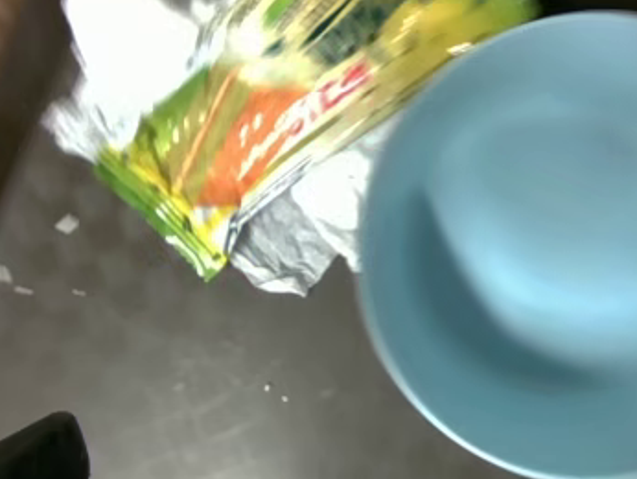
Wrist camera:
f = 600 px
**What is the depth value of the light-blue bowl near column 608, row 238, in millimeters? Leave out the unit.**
195

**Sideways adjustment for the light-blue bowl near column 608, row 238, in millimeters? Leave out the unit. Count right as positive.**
78

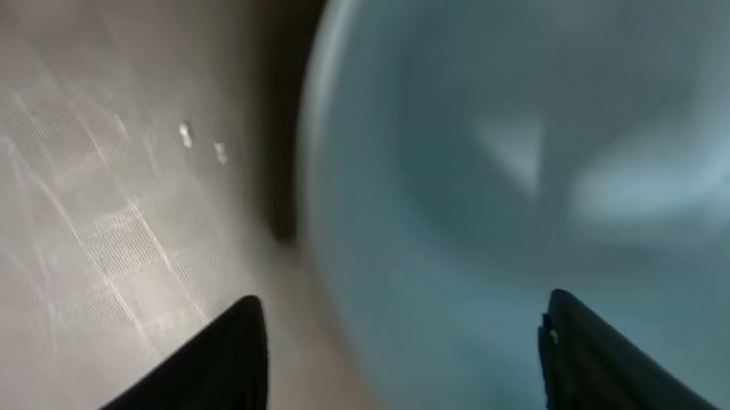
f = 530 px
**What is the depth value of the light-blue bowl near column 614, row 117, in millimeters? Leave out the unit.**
123

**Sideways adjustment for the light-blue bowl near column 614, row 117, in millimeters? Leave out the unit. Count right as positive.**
50

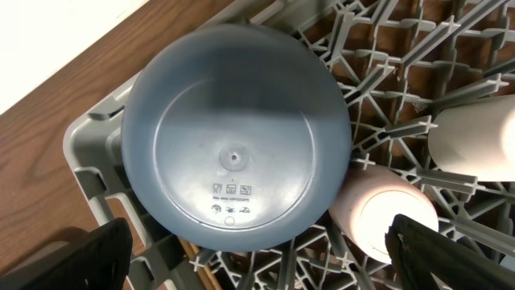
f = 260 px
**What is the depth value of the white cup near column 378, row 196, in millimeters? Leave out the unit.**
179

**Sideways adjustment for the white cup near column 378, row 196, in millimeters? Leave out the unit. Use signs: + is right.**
84

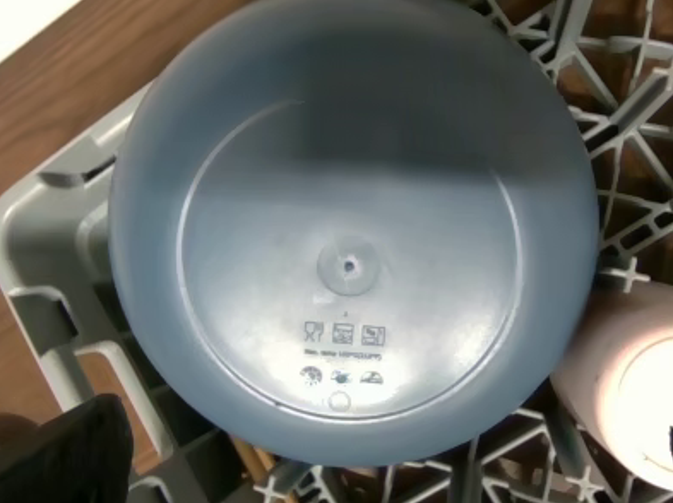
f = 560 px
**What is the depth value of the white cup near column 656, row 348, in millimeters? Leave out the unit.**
179

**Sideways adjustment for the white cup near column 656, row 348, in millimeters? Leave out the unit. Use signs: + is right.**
84

